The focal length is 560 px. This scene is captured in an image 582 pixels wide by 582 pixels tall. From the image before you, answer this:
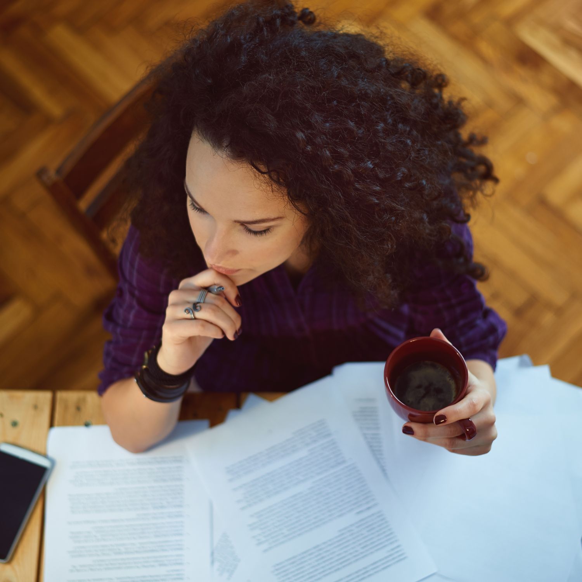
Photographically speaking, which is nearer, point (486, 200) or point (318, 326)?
point (318, 326)

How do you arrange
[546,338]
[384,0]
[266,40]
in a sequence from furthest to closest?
[384,0] > [546,338] > [266,40]

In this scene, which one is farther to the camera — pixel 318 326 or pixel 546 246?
pixel 546 246

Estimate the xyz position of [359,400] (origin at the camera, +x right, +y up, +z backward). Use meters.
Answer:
(0.13, -0.21, -1.07)

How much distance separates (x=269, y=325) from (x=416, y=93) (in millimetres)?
555

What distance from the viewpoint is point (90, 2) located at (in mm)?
2217

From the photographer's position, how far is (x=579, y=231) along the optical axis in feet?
6.41

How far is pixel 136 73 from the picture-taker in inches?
83.8

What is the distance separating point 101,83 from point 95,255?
1.02m

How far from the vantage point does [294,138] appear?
0.76 m

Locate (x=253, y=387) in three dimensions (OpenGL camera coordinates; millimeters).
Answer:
(-87, -227, -1312)

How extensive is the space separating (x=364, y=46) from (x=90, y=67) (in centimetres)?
162

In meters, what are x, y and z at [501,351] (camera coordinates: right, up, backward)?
(0.70, -0.20, -1.84)

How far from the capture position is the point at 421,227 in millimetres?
909

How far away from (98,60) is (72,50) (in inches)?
4.4

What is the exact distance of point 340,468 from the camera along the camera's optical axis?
1.02 meters

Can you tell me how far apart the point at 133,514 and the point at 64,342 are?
3.31ft

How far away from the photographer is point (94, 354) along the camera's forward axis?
6.03 feet

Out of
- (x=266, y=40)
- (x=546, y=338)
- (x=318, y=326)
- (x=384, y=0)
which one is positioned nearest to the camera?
(x=266, y=40)

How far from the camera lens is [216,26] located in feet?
2.87

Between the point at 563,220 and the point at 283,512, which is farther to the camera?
the point at 563,220

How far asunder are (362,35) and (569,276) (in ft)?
4.33

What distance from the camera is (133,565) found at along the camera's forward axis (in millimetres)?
954
